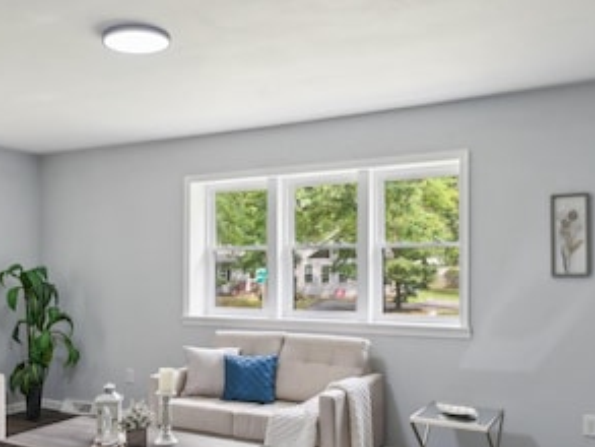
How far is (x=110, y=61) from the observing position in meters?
3.59

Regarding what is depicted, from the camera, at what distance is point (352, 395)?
394 centimetres

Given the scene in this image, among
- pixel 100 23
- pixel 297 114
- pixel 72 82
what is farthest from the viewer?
pixel 297 114

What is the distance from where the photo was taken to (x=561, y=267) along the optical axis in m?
4.22

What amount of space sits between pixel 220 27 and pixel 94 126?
2.29 m

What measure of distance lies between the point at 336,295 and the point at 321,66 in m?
1.93

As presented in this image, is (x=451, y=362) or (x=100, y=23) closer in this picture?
(x=100, y=23)

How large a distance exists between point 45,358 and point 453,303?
3.51m

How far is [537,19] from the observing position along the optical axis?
3.23 m

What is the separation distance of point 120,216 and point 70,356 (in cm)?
136

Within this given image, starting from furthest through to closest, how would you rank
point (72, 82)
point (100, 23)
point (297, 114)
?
1. point (297, 114)
2. point (72, 82)
3. point (100, 23)

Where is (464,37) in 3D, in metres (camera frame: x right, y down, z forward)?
(0.81, -0.91, 3.42)

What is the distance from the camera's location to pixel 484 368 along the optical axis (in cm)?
435

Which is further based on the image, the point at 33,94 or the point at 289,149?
the point at 289,149

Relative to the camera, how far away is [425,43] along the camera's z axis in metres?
3.48

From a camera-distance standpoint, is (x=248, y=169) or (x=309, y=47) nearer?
(x=309, y=47)

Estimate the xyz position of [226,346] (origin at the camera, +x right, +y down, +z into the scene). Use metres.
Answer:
(-0.56, 0.95, 4.89)

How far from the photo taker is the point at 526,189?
436 cm

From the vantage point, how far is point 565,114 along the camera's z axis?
14.1 ft

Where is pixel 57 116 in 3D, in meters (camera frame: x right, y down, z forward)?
(-1.79, -0.79, 4.73)

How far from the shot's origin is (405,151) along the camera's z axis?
187 inches

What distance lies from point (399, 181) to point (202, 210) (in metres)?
1.74

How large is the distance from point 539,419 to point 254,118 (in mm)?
2860
